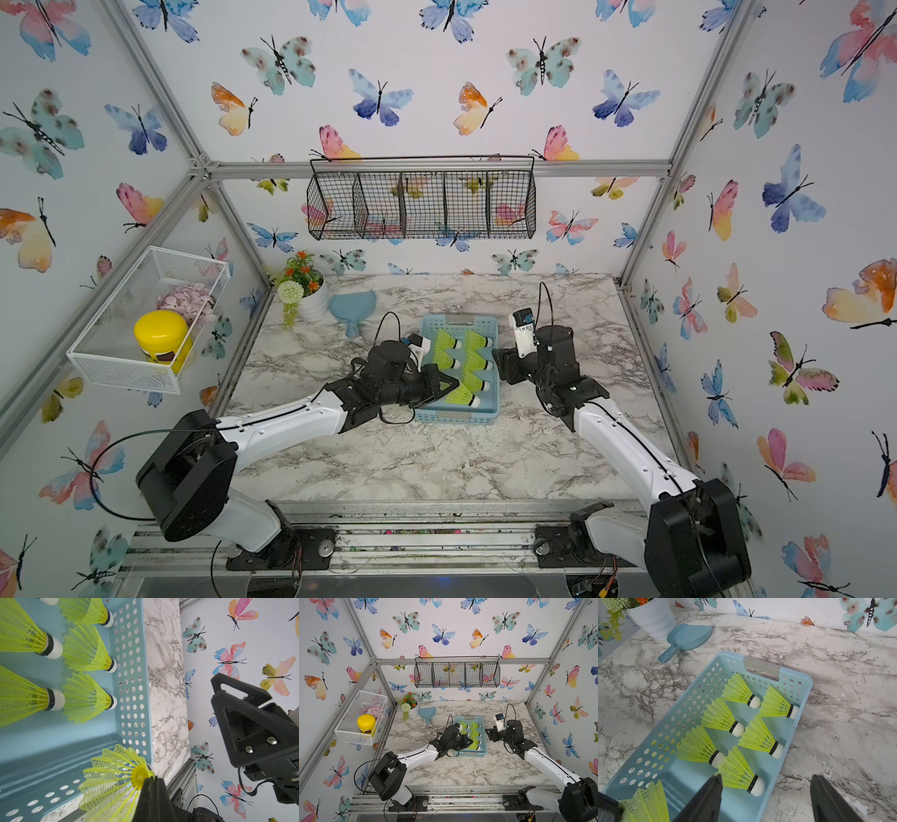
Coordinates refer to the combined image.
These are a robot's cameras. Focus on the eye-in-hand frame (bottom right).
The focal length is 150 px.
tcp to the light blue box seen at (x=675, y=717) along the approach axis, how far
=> About 0.164 m.
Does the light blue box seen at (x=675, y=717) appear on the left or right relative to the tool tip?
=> Left.
